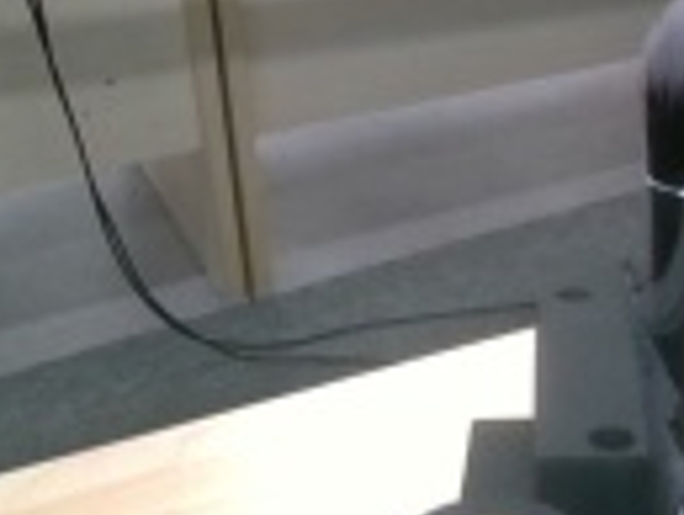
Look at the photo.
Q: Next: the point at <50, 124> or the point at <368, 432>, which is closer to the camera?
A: the point at <368, 432>
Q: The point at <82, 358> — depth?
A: about 1.57 meters
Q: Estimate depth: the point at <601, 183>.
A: about 1.89 meters
